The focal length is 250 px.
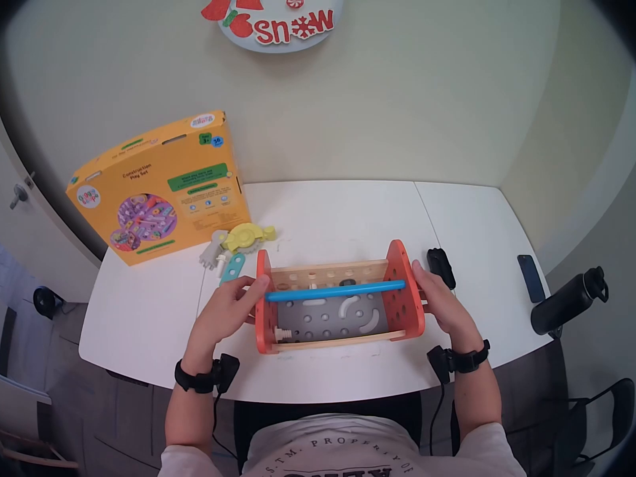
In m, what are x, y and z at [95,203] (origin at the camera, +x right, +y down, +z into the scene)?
(-0.493, -0.081, 0.370)

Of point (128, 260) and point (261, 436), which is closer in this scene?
point (261, 436)

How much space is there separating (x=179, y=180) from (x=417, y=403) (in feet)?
2.727

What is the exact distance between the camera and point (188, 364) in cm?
28.3

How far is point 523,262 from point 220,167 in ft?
2.953

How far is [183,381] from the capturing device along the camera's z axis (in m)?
0.276

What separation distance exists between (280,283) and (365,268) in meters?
0.169

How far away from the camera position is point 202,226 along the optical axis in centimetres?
56.7

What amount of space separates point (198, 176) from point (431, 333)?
0.593 m

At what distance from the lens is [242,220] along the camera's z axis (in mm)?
583

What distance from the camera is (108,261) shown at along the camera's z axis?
545 mm

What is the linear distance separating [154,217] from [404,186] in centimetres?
71.6

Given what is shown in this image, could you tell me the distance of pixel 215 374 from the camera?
320 millimetres

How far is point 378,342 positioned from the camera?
1.482ft

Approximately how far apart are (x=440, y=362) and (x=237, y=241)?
504 millimetres

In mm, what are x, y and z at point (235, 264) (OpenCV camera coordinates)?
(-199, 62, 563)

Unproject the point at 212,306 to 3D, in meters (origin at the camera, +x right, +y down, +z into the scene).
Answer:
(-0.156, 0.101, 0.327)

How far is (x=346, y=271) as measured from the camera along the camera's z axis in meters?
0.467

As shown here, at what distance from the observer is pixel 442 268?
0.550 m
